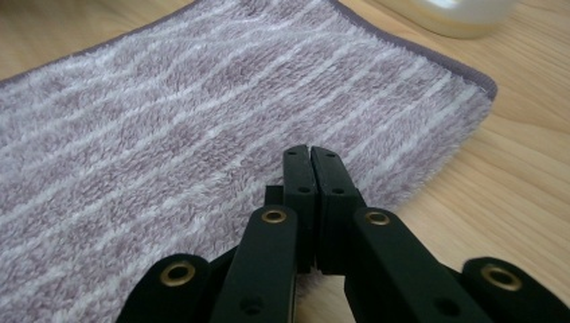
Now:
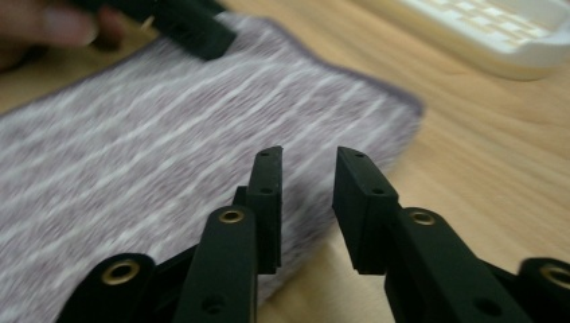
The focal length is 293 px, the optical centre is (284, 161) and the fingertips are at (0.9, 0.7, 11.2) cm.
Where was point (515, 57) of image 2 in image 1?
[454, 12]
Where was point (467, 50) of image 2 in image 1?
[408, 7]
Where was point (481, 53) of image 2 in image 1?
[422, 9]
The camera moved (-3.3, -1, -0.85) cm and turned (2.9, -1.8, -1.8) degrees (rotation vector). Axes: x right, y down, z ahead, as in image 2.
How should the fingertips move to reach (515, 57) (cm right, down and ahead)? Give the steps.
Match in image 1: (454, 12)
Lens distortion: small
With the camera's turn undone = (454, 12) rotated by (-2.9, 1.8, 1.8) degrees = (467, 33)
Disparity in x = 467 - 515 = -48 px
Pixels from centre = 467 - 284 = 183 px
Depth = (focal length * move right - pixels from centre * move ahead) / disparity = (293 * (-3.3) - 183 * (-0.85)) / (-48) = (-966.9 - (-155.55)) / (-48) = -811.35 / (-48) = 16.9 cm
Right of the camera ≈ 13.5 cm
Down from the camera ≈ -6.1 cm
From the fingertips = (right, down, depth) - fingertips = (13.5, -6.1, 16.9) - (0.9, 0.7, 11.2) = (12.6, -6.8, 5.7) cm
Would the fingertips close on that exact spot? no
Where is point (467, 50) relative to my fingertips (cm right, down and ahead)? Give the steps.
Match in image 1: (408, 7)
Lens distortion: small
With the camera's turn undone = (408, 7) rotated by (-2.9, 1.8, 1.8) degrees = (420, 27)
Disparity in x = 420 - 467 = -47 px
Pixels from centre = 420 - 284 = 136 px
Depth = (focal length * move right - pixels from centre * move ahead) / disparity = (293 * (-3.3) - 136 * (-0.85)) / (-47) = (-966.9 - (-115.6)) / (-47) = -851.3 / (-47) = 18.1 cm
Right of the camera = (x - centre x) * depth / focal length = (467 - 284) * 18.1 / 293 = 11.3 cm
Down from the camera = (y - centre y) * depth / focal length = (50 - 161) * 18.1 / 293 = -6.9 cm
From the fingertips = (right, down, depth) - fingertips = (11.3, -6.9, 18.1) - (0.9, 0.7, 11.2) = (10.4, -7.6, 6.9) cm
Would the fingertips close on that exact spot? no
